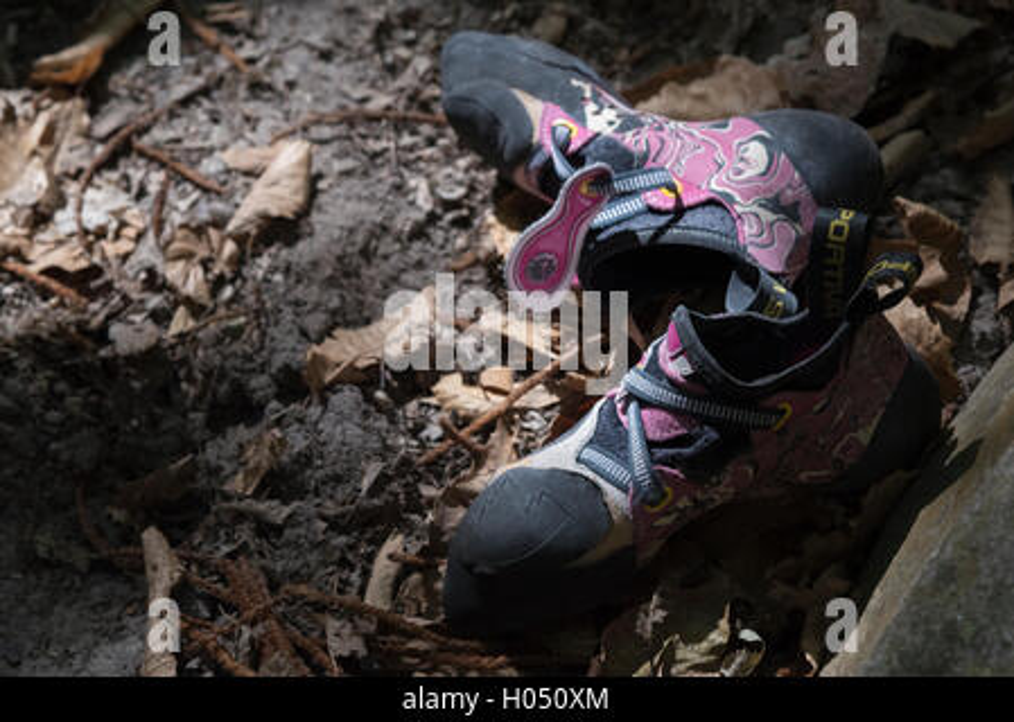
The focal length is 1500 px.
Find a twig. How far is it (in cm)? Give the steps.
Position in the image: (378, 617)
Opposite edges: (285, 585), (479, 650)
Apparent span = sqrt((479 - 285)^2 + (650 - 585)^2) = 205 px
True span ≈ 8.4 cm
Distance = focal length * true span / apparent span = 1500 * 8.4 / 205 = 61.5 cm
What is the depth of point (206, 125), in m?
0.754
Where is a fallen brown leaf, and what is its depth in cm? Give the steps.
Position in the image: (369, 344)
Opposite edges: (308, 377), (432, 312)
Apparent span = sqrt((432 - 308)^2 + (377 - 312)^2) = 140 px
True span ≈ 6.3 cm
Distance = focal length * true span / apparent span = 1500 * 6.3 / 140 = 67.5 cm
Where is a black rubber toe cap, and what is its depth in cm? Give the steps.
Position in the image: (529, 553)
Opposite edges: (446, 614), (601, 502)
Apparent span = sqrt((601 - 446)^2 + (614 - 502)^2) = 191 px
True span ≈ 7.7 cm
Distance = focal length * true span / apparent span = 1500 * 7.7 / 191 = 60.5 cm
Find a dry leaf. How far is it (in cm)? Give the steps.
Position in the image: (717, 91)
Opposite edges: (637, 104), (778, 82)
Apparent span = sqrt((778 - 637)^2 + (104 - 82)^2) = 143 px
True span ≈ 6.7 cm
Distance = focal length * true span / apparent span = 1500 * 6.7 / 143 = 70.3 cm
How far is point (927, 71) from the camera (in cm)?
70.5
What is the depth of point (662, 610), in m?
0.605
